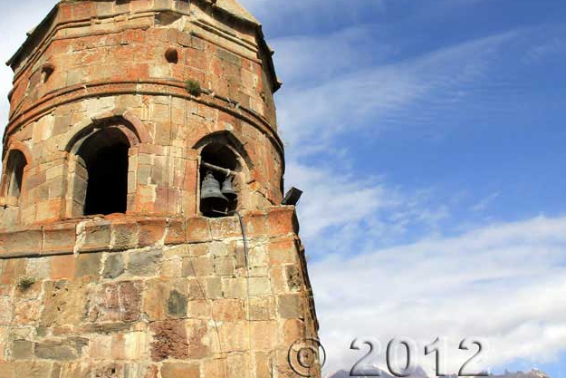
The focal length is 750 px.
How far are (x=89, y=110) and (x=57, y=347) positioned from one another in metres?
2.70

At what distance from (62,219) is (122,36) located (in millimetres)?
2337

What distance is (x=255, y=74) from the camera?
902 centimetres

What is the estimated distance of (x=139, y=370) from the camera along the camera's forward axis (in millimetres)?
6308

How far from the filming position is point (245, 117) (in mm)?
8545

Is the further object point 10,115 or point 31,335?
point 10,115

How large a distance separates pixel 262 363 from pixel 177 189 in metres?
2.11

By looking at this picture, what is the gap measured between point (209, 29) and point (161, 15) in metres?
0.60

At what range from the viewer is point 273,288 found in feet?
21.4

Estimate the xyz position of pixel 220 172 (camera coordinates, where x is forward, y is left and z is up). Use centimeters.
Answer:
(816, 69, 18)

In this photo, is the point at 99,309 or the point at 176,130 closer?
the point at 99,309

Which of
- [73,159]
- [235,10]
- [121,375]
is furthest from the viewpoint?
[235,10]

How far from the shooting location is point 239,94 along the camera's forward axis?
863cm

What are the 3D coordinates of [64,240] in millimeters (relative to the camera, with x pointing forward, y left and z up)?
(6872, 2043, -485)

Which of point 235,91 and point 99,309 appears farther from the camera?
point 235,91

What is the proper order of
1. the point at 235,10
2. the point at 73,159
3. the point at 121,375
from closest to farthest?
the point at 121,375
the point at 73,159
the point at 235,10

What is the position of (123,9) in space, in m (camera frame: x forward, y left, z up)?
(8.66, 1.88, 2.12)

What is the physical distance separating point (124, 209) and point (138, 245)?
294 cm

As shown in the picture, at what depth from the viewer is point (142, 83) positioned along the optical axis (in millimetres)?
8020

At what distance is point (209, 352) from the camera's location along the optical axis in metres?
6.34

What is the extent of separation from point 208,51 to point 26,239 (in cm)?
313

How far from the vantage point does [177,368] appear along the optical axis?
20.7 feet

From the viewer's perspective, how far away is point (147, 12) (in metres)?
8.62
